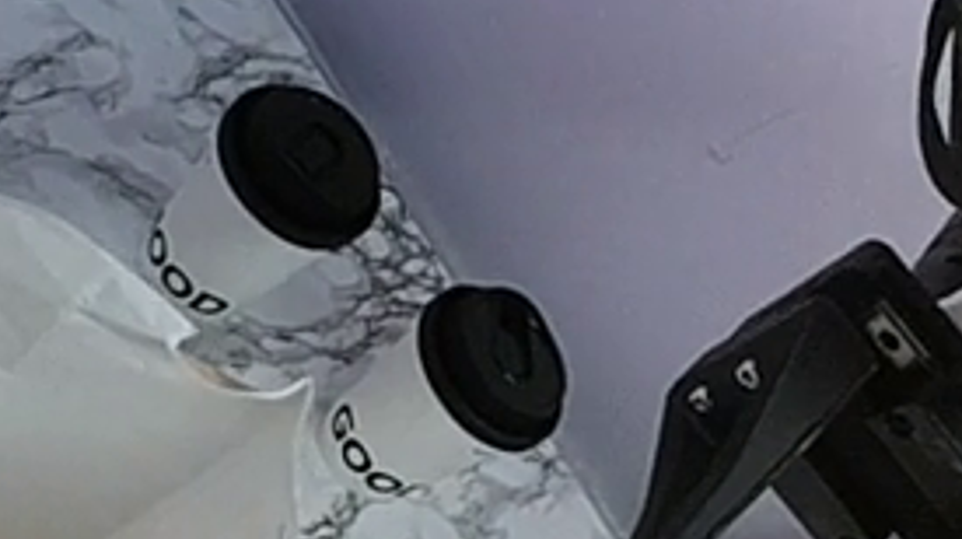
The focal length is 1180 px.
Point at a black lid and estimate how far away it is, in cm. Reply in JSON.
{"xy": [295, 155], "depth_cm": 55.0}
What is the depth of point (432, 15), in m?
0.849
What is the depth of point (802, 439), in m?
0.247
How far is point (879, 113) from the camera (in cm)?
67.6
